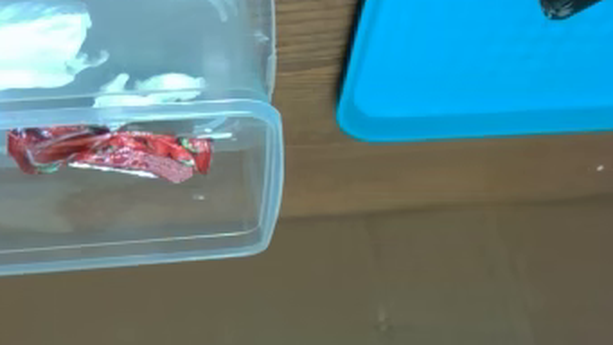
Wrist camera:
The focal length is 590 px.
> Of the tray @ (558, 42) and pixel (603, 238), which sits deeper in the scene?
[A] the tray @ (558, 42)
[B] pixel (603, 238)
[B] pixel (603, 238)
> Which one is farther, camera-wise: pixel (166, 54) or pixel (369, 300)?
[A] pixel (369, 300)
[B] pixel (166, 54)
[A] pixel (369, 300)
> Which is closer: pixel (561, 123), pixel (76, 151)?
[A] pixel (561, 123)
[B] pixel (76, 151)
[B] pixel (76, 151)
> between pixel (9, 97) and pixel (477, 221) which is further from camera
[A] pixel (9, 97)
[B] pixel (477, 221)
[B] pixel (477, 221)
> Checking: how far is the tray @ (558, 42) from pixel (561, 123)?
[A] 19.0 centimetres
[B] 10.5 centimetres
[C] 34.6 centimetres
[B] 10.5 centimetres
